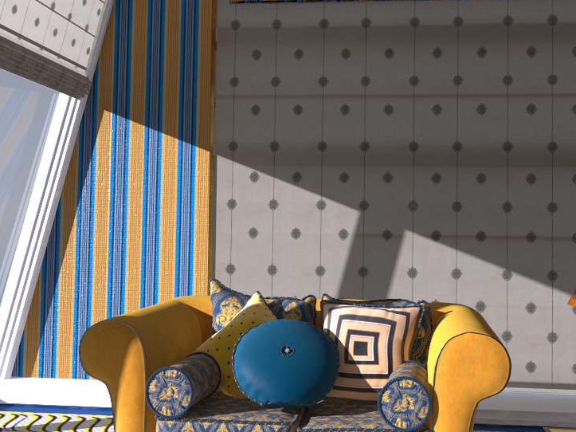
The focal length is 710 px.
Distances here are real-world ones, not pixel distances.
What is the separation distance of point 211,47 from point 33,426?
2.82 meters

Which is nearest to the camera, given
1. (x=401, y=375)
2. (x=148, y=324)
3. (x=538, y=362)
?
(x=401, y=375)

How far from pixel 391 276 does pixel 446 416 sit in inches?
87.6

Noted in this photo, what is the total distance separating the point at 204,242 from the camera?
521cm

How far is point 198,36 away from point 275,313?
8.40 ft

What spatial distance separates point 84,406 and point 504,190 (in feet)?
10.7

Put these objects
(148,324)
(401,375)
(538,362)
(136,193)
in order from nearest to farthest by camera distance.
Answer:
(401,375)
(148,324)
(538,362)
(136,193)

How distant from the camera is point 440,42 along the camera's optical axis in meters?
5.00

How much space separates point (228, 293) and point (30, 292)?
91.2 inches

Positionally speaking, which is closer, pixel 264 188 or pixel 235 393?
pixel 235 393

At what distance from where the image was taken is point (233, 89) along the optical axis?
5226 millimetres

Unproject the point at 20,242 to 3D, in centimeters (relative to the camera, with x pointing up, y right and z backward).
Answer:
(-50, -504, -1361)

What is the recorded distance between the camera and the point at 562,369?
484 cm

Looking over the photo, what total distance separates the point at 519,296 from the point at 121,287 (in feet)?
9.44

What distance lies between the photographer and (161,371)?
3050 millimetres

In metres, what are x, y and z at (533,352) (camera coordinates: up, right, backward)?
(-0.95, 1.71, -4.87)

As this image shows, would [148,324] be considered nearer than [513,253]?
Yes

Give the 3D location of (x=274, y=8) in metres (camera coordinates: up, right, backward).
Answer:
(1.53, -0.10, -5.19)

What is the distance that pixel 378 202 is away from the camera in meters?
5.05

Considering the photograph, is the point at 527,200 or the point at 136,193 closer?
the point at 527,200

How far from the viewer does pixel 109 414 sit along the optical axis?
4.71 meters

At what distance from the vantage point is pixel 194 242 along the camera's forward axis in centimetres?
522

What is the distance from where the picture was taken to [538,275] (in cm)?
487
